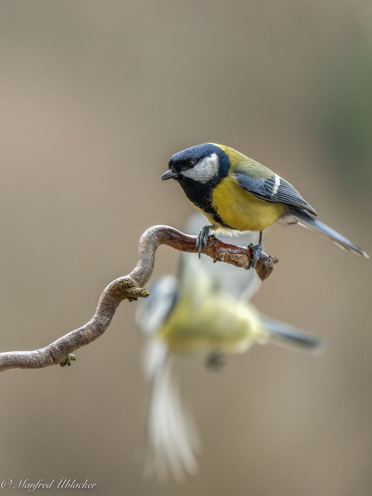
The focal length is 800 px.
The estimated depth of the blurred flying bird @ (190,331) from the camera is 0.517 m.
